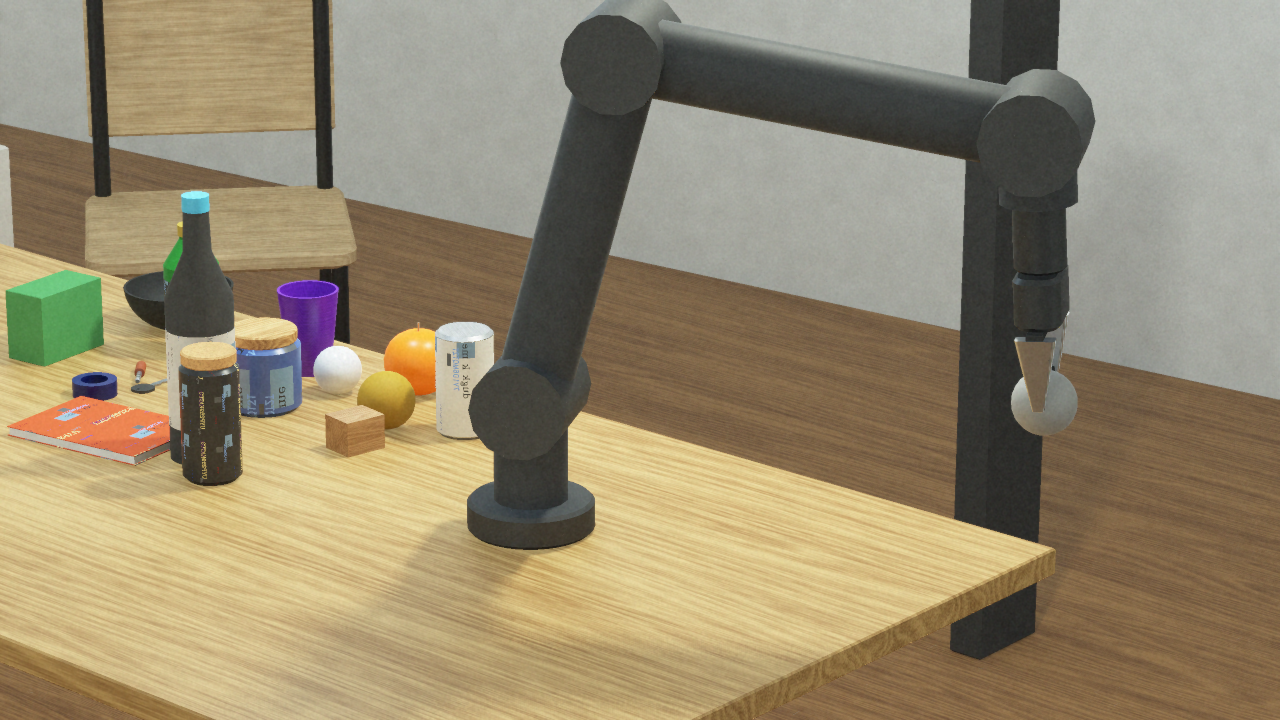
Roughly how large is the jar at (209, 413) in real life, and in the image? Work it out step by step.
Actual size ≈ 15.6 cm
Edges: (207, 342), (212, 485)
Apparent size = √((212 − 207)² + (485 − 342)²) = 143 px
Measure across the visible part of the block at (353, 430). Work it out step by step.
Actual size ≈ 6.7 cm
Edges: (326, 438), (384, 423)
Apparent size = √((384 − 326)² + (438 − 423)²) = 60 px
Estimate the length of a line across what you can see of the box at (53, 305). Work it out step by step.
Actual size ≈ 10.9 cm
Edges: (52, 274), (57, 361)
Apparent size = √((57 − 52)² + (361 − 274)²) = 87 px
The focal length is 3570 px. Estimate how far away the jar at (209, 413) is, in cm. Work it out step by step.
Distance = focal length × actual size / apparent size = 3570 × 15.6 / 143 = 389.5 cm
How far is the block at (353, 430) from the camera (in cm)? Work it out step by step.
Distance = focal length × actual size / apparent size = 3570 × 6.7 / 60 = 398.6 cm
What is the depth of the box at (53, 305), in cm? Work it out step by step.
Distance = focal length × actual size / apparent size = 3570 × 10.9 / 87 = 447.3 cm
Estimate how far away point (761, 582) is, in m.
3.627
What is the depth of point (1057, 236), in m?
3.523
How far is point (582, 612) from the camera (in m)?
3.550
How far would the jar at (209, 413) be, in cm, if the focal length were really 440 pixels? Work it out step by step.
Distance = focal length × actual size / apparent size = 440 × 15.6 / 143 = 48.0 cm
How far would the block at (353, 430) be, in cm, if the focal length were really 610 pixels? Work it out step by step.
Distance = focal length × actual size / apparent size = 610 × 6.7 / 60 = 68.1 cm
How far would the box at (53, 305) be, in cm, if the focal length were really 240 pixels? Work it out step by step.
Distance = focal length × actual size / apparent size = 240 × 10.9 / 87 = 30.1 cm
